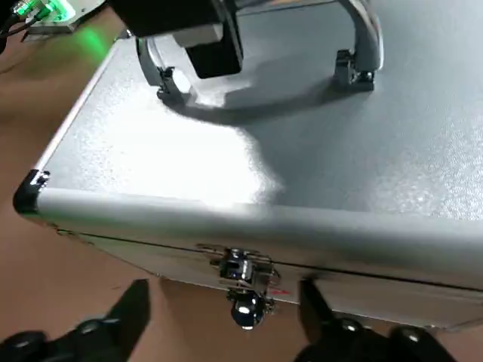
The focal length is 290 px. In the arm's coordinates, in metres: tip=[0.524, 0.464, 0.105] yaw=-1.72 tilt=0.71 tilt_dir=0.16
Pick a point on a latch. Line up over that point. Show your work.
Latch: pixel (244, 271)
Spot straight below the gripper: (226, 284)
Gap right in the image: about 0.017 m
Gap up in the image: about -0.001 m
Image right, in the arm's axes = (cos(yaw), sin(yaw)) = (cos(-1.72), sin(-1.72)) = (-0.149, -0.989)
Image up, in the arm's axes = (-sin(yaw), cos(yaw)) = (0.989, -0.149)
Move = gap right * image right + gap up * image up = 0.017 * (-0.149, -0.989) + (-0.001) * (0.989, -0.149) = (-0.004, -0.017) m
Goal = tip + move = (0.524, 0.464) + (-0.004, -0.017) = (0.520, 0.447) m
Distance to move = sqrt((-0.004)^2 + (-0.017)^2) = 0.017 m
Already lined up (within 0.02 m)? 0.017 < 0.02, so yes
